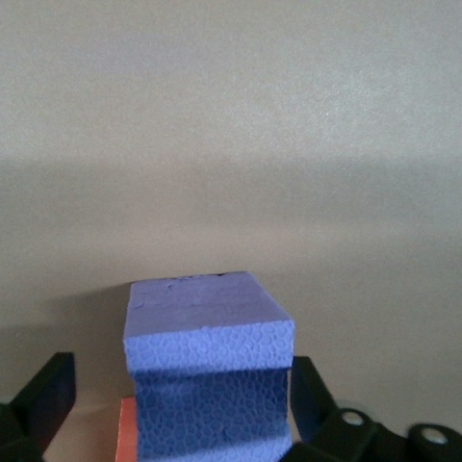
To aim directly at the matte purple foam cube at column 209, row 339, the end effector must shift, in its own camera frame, up.
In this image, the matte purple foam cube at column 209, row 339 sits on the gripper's right.
